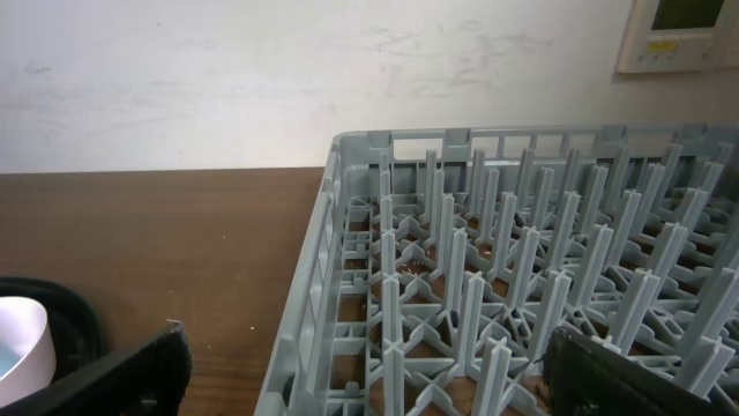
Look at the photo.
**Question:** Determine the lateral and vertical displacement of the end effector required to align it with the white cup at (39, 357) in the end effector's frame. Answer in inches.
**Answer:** 9.0 left; 5.2 down

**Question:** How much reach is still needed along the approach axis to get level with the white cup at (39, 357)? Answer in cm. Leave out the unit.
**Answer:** 11.9

